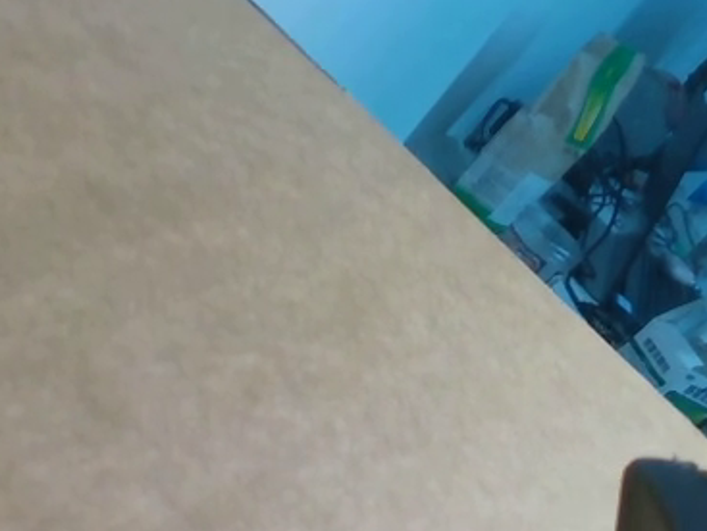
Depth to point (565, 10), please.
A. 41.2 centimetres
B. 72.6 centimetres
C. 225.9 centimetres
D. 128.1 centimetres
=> D
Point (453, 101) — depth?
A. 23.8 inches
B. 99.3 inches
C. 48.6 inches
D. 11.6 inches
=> C
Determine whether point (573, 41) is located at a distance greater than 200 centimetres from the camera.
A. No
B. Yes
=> A
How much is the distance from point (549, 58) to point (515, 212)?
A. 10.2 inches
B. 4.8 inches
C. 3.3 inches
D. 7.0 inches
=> D
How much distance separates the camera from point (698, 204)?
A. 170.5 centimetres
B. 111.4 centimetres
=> A
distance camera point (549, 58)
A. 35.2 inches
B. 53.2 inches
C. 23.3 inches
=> B
